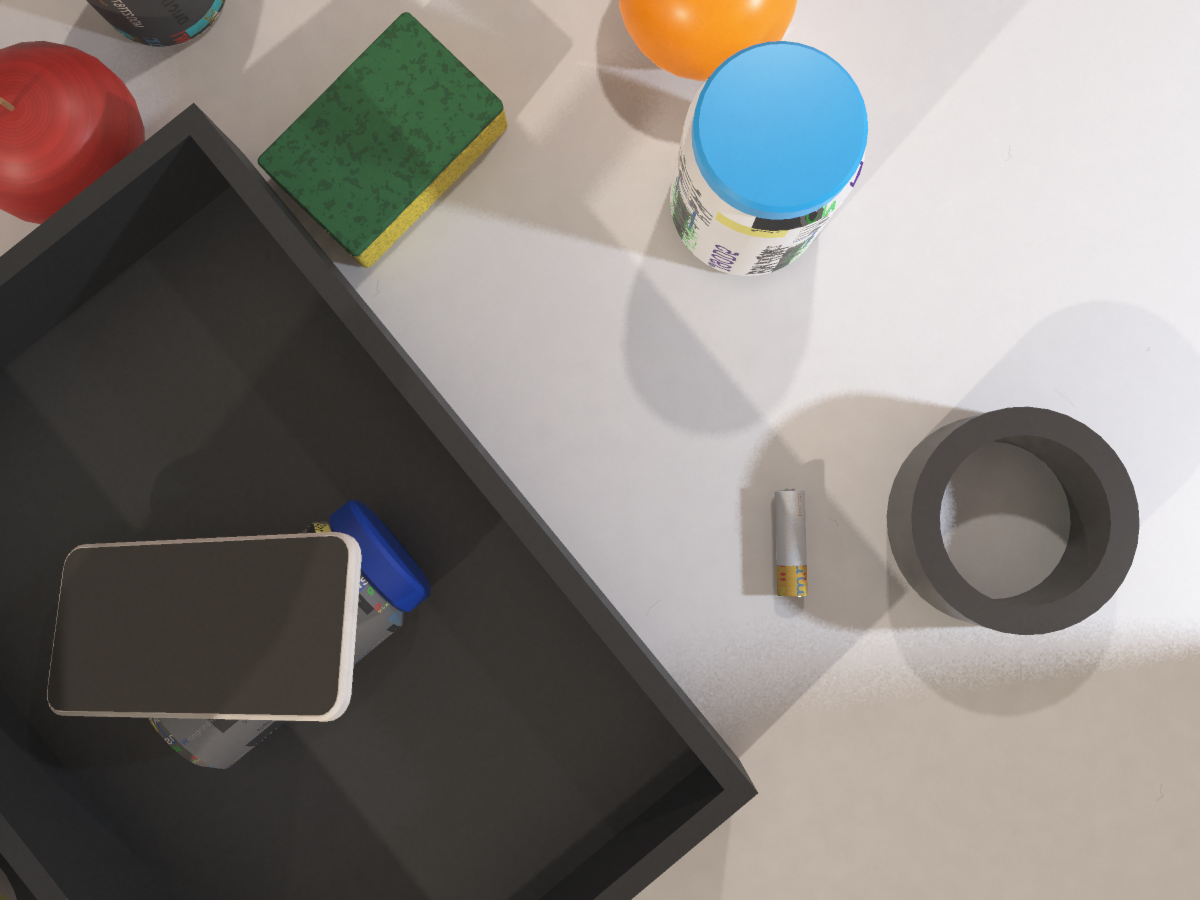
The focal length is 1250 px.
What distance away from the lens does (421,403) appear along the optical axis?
53.1 centimetres

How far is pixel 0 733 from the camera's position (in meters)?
0.566

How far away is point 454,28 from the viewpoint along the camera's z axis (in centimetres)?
61.6

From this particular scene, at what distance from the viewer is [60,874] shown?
52.8cm

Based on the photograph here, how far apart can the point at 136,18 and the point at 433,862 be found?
1.369ft

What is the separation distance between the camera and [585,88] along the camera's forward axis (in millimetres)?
615

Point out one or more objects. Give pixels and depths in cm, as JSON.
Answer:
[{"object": "sponge", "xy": [385, 139], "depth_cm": 57.9}, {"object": "jar", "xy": [766, 156], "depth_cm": 49.0}]

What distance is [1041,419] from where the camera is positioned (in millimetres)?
558

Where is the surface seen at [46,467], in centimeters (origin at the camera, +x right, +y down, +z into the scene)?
(-26.7, 0.8, 60.2)

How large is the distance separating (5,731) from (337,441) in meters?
0.199

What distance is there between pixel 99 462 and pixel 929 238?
417mm

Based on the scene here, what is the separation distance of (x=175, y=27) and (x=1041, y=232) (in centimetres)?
42.9

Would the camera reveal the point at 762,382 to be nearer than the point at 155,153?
No

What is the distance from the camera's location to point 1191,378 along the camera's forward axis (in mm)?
607

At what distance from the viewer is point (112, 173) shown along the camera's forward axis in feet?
1.761

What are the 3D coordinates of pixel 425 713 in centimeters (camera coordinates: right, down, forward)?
(-8.3, 12.6, 59.6)

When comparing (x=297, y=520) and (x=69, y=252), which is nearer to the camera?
(x=69, y=252)

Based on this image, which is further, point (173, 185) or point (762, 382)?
point (762, 382)
